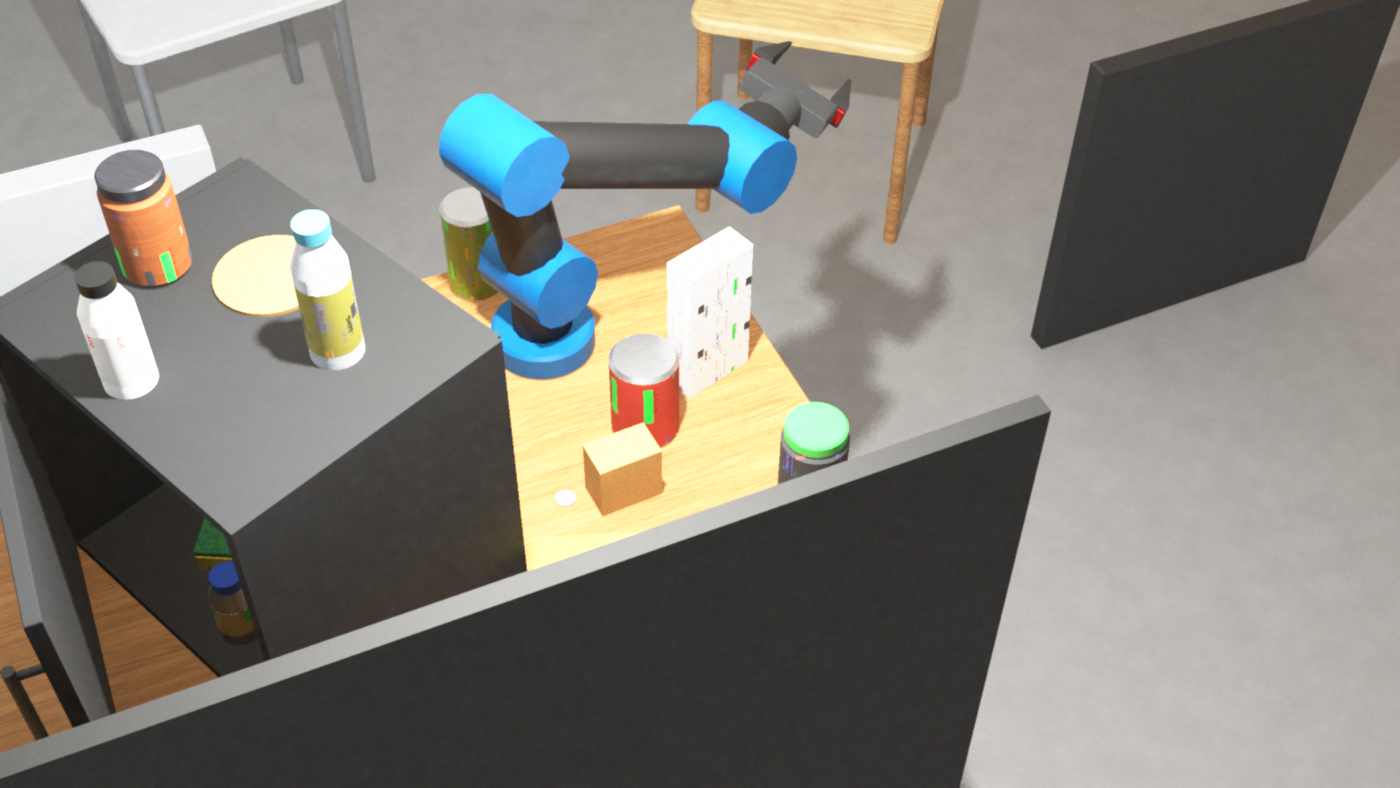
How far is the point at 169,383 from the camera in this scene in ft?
4.629

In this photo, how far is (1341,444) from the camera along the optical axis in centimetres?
295.8

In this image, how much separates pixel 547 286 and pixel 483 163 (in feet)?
0.591

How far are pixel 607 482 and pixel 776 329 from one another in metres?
1.470

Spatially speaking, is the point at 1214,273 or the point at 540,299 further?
the point at 1214,273

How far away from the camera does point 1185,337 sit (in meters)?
3.134

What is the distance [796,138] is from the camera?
138.65 inches

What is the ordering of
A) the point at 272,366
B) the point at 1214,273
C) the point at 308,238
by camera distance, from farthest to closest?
the point at 1214,273 → the point at 272,366 → the point at 308,238

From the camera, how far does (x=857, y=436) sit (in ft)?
9.712

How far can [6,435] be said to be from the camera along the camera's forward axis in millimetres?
1394

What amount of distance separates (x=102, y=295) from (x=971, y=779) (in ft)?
5.269

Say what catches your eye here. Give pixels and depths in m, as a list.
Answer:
- can [465, 242]: 1.882 m
- coin [565, 498]: 1.752 m

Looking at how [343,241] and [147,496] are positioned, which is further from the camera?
[147,496]

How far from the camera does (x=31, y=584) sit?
126.9 centimetres

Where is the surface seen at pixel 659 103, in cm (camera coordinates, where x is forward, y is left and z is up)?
(359.8, 8.7, 62.2)

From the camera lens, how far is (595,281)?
1.828 meters

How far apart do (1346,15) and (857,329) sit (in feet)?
3.264

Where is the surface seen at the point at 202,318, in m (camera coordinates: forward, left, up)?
(1.464, 0.433, 0.066)
